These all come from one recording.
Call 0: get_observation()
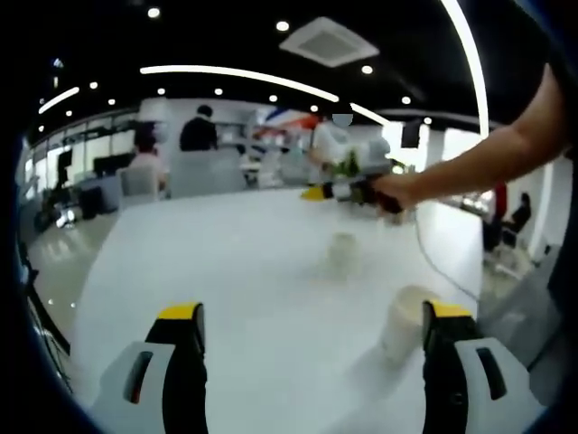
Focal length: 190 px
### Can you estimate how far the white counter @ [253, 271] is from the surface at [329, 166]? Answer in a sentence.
The real-world distance between the surface at [329, 166] and the white counter @ [253, 271] is approximately 129 cm.

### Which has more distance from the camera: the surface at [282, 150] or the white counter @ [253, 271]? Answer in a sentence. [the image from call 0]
Measured from the camera, the farther of the white counter @ [253, 271] and the surface at [282, 150] is the surface at [282, 150].

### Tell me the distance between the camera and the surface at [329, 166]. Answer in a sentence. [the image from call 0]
The distance between the lens and the surface at [329, 166] is 152 cm.

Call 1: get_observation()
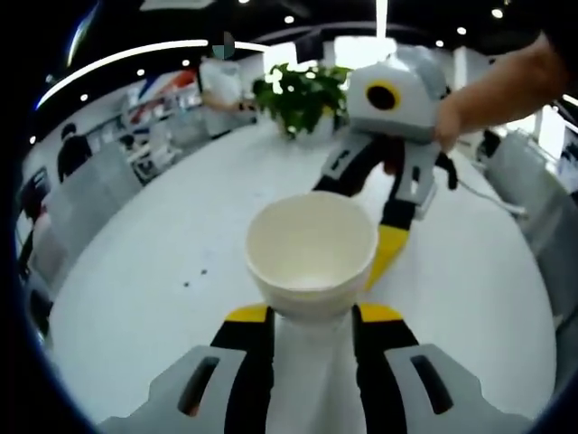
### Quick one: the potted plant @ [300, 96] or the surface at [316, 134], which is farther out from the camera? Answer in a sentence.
Between the potted plant @ [300, 96] and the surface at [316, 134], the one that lies farther from the camera is the surface at [316, 134].

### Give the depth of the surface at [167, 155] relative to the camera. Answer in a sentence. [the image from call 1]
The surface at [167, 155] sits 174 cm from the camera.

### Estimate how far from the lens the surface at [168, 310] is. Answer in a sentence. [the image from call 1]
Seen from the camera, the surface at [168, 310] lies at a depth of 19 cm.

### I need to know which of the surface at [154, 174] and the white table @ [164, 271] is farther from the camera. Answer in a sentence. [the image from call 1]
For the surface at [154, 174] versus the white table @ [164, 271], the deeper object is the surface at [154, 174].

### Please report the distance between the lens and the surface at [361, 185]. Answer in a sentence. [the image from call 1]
The image puts the surface at [361, 185] at a depth of 19 cm.

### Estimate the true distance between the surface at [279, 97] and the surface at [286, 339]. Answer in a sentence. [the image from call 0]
The segment joining the surface at [279, 97] and the surface at [286, 339] has a length of 611 cm.

